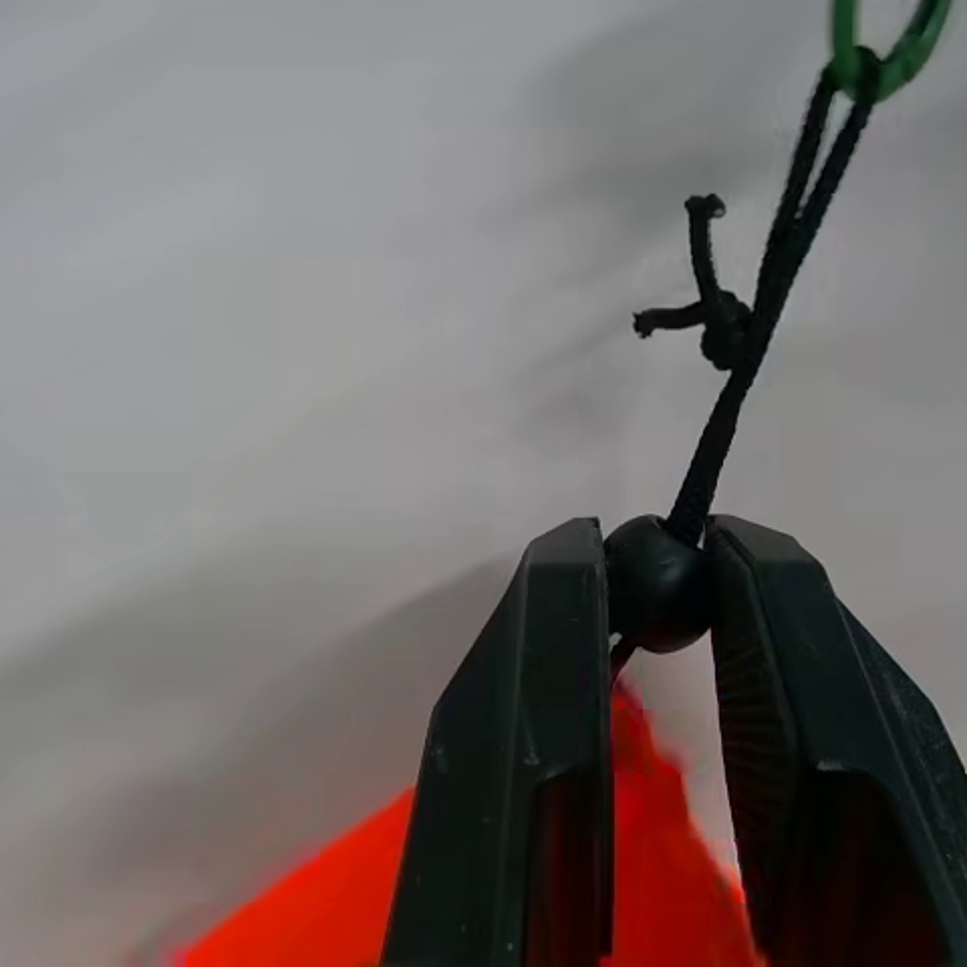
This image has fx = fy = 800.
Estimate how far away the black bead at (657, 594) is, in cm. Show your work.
Actual size ~ 1.6 cm
Opposite edges: (652, 516), (662, 650)
Size in the image = sqrt((662 - 652)**2 + (650 - 516)**2) = 134 px
Distance = focal length * actual size / size in the image = 800 * 1.6 / 134 = 9.6 cm
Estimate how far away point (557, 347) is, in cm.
14.0
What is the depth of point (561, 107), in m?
0.166
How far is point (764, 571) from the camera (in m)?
0.079
